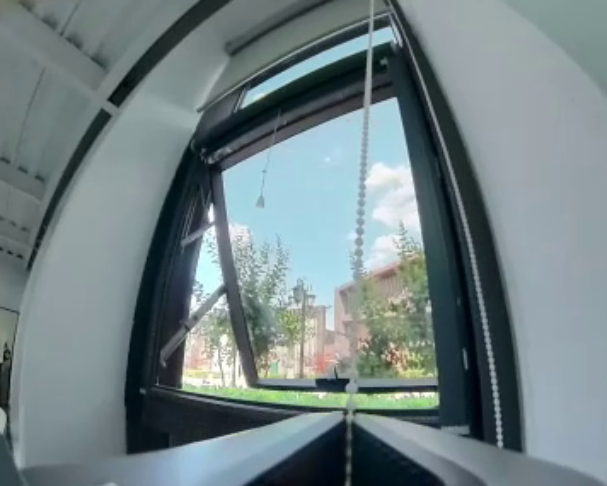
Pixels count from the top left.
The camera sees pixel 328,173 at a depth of 0.708 m.
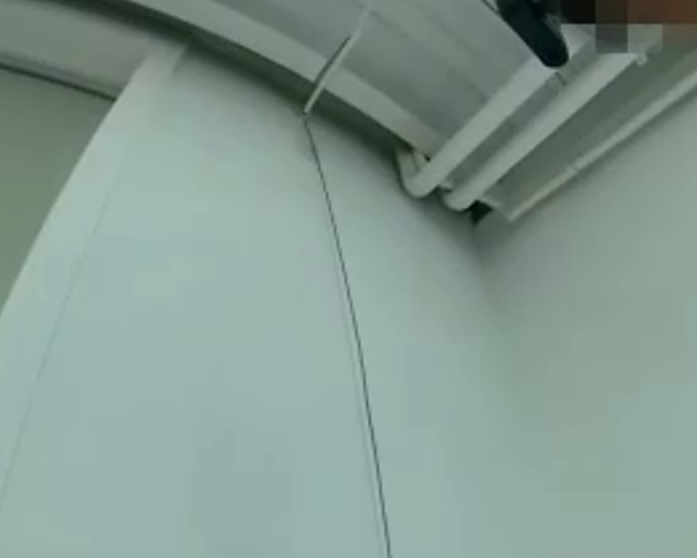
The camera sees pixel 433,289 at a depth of 1.373 m.
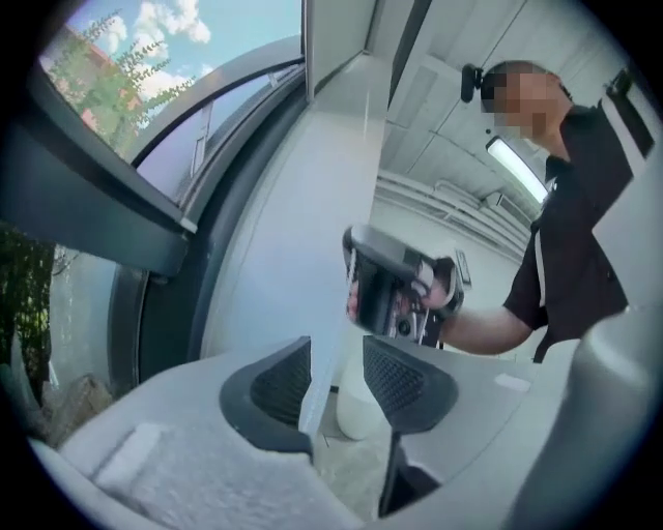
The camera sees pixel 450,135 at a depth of 1.101 m.
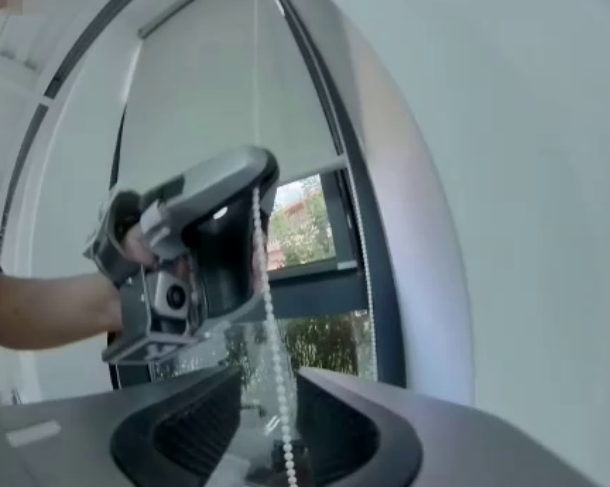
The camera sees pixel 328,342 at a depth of 0.367 m.
